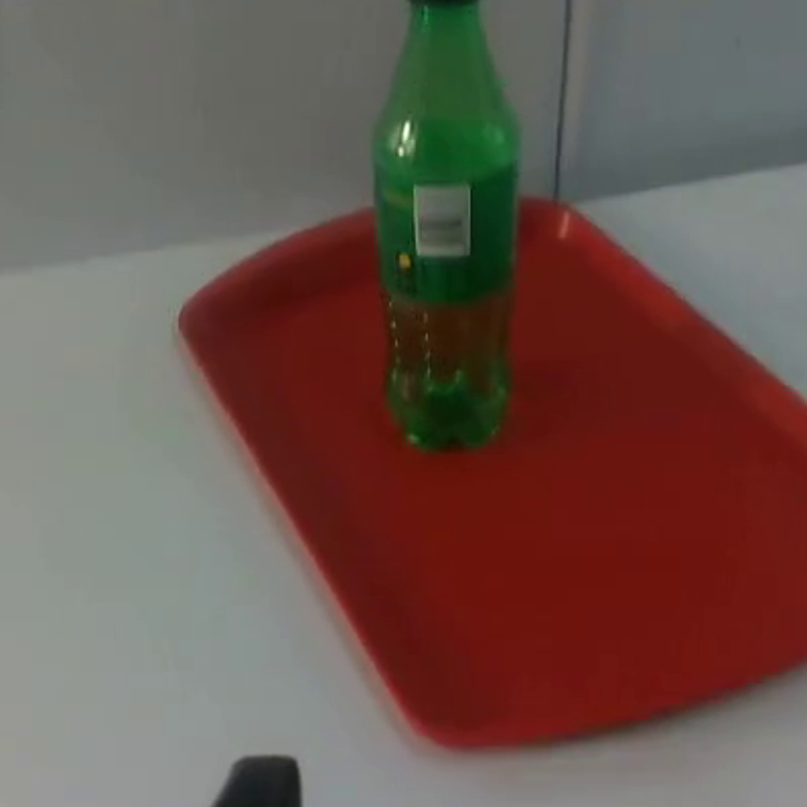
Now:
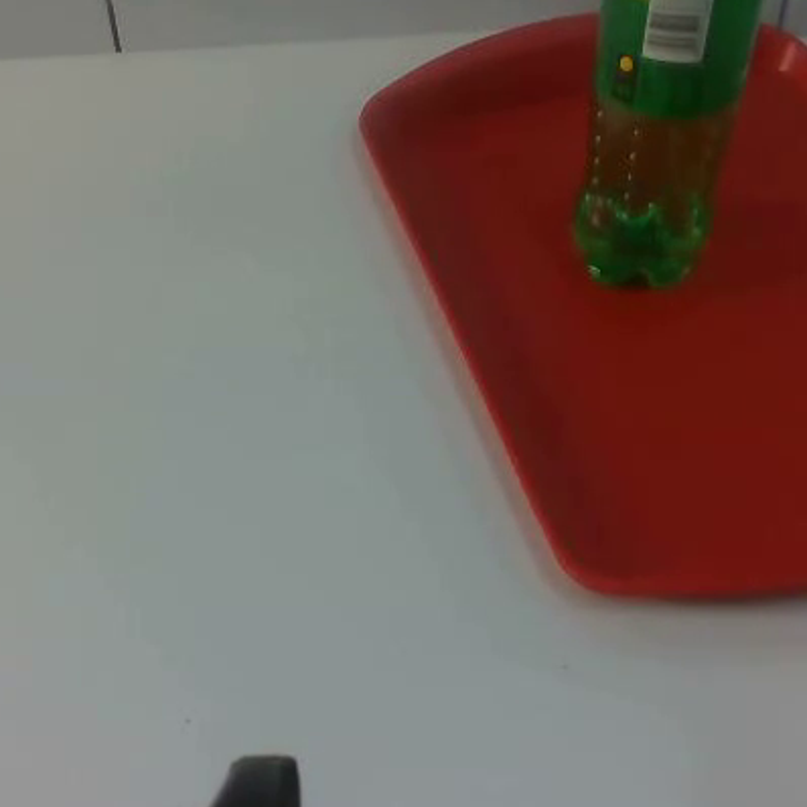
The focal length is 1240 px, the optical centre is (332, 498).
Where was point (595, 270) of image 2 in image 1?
[414, 438]
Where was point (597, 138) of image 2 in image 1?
[392, 325]
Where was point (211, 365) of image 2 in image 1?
[58, 576]
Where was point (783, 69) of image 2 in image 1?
[562, 237]
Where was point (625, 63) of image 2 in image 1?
[403, 261]
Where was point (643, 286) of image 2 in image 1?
[459, 449]
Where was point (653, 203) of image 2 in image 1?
[460, 371]
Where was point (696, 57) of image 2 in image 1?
[464, 250]
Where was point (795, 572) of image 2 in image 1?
[627, 704]
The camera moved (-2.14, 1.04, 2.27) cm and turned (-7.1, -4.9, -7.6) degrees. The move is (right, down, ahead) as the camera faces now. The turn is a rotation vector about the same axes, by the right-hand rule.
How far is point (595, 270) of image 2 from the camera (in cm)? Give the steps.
Match in image 1: (414, 438)
Lens distortion: small
With the camera's turn undone = (414, 438) rotated by (7.1, 4.9, 7.6) degrees = (541, 300)
Disparity in x = 541 - 595 = -54 px
Pixels from centre = 541 - 332 = 209 px
Depth = (focal length × move right - pixels from centre × move ahead) / disparity = (1240 × (-2.14) - 209 × 2.27) / (-54) = (-2653.6 - 474.43) / (-54) = -3128.03 / (-54) = 57.9 cm
